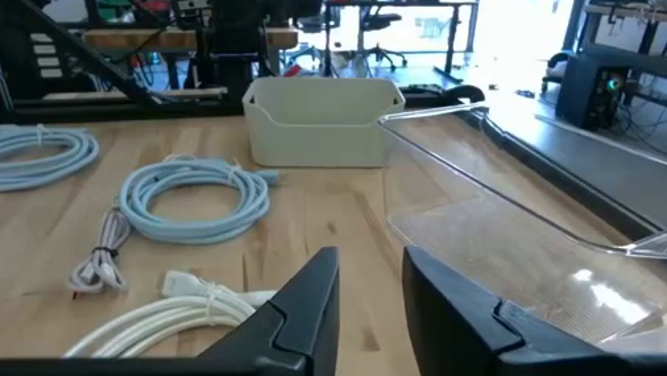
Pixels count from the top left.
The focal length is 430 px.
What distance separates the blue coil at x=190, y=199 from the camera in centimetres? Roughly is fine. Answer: 46 centimeters
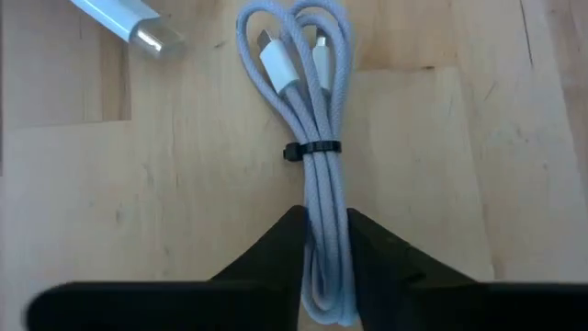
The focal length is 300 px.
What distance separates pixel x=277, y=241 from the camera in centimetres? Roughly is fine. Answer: 8 centimeters
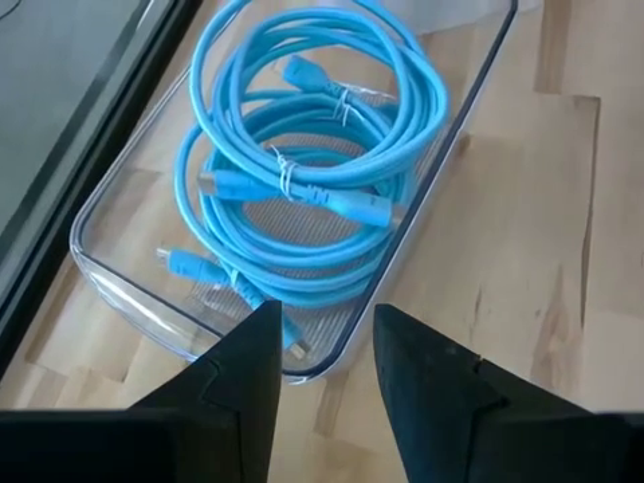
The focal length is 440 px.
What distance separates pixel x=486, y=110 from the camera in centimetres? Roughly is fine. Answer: 33 centimeters
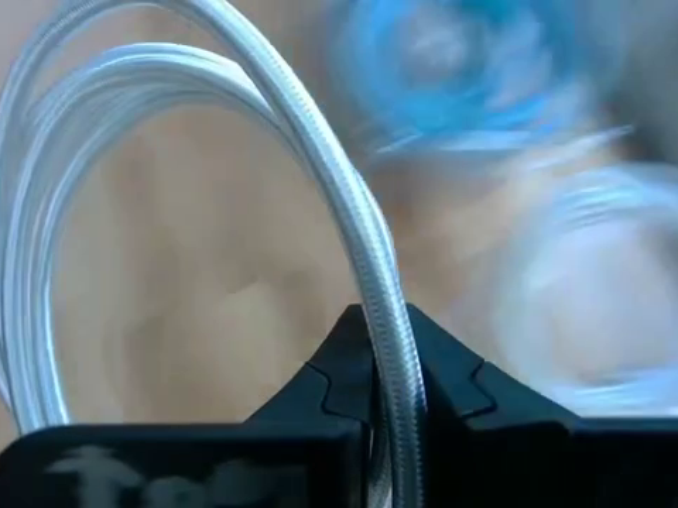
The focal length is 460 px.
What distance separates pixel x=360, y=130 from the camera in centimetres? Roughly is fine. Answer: 31 centimeters
